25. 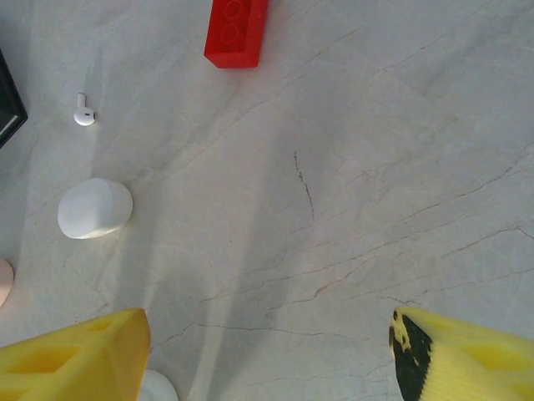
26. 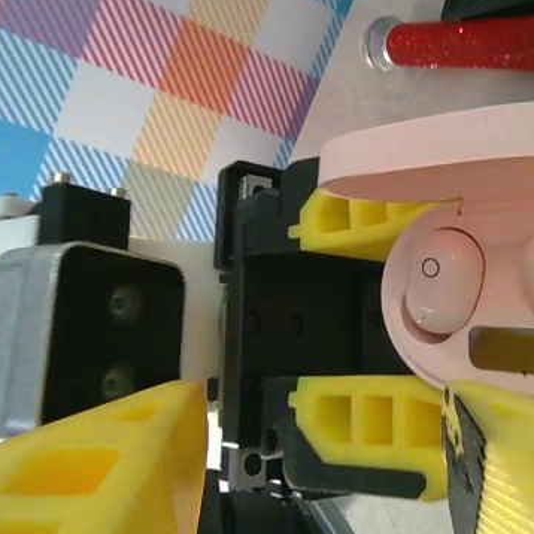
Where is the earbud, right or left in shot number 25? left
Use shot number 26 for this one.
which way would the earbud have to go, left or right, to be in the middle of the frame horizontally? left
